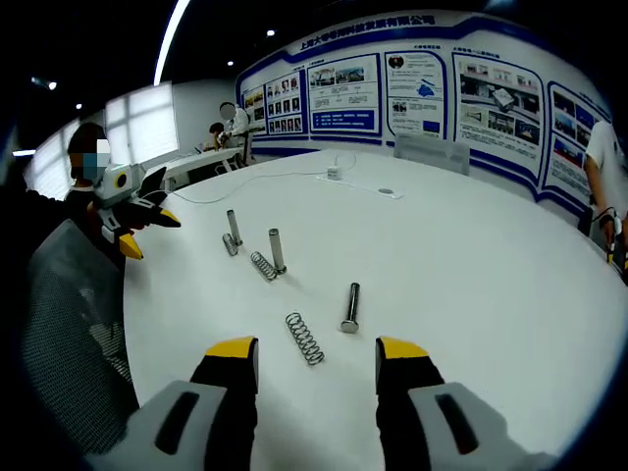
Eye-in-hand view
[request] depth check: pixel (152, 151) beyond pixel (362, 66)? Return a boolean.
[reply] True
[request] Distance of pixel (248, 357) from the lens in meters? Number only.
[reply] 0.08
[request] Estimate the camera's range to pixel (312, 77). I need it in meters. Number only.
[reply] 2.24
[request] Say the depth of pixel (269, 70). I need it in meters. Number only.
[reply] 2.69
